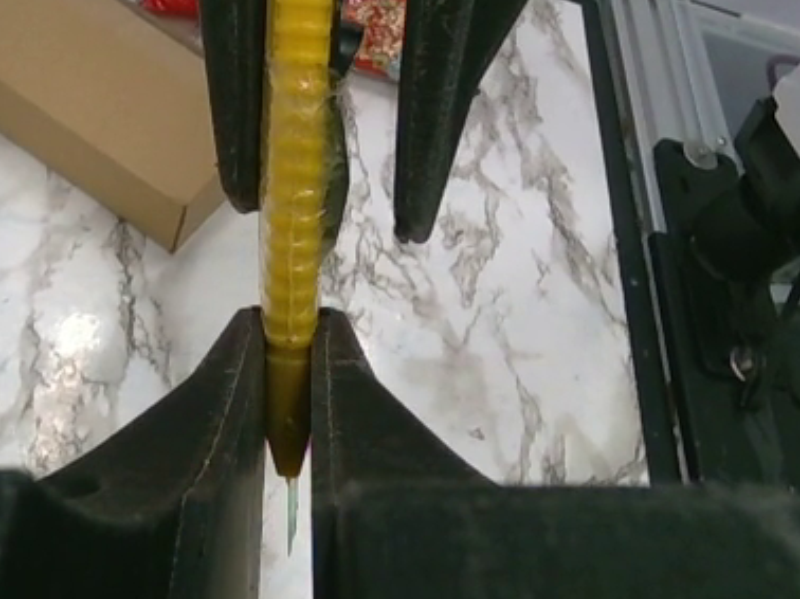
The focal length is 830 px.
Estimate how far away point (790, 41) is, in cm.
79.6
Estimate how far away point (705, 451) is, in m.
0.500
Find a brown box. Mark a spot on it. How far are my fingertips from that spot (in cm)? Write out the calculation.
Where the fingertips would meet: pixel (291, 328), depth ≈ 14.9 cm
Brown box: pixel (56, 60), depth ≈ 44.9 cm
Ahead = object depth − fingertip depth = 44.9 − 14.9 = 30.0 cm
Right of the fingertips ≈ -14.1 cm
Down from the fingertips ≈ -10.8 cm
Total distance = √(ahead² + right² + down²) = √(30.0² + (-14.1)² + (-10.8)²) = 34.9 cm
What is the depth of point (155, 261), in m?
0.459
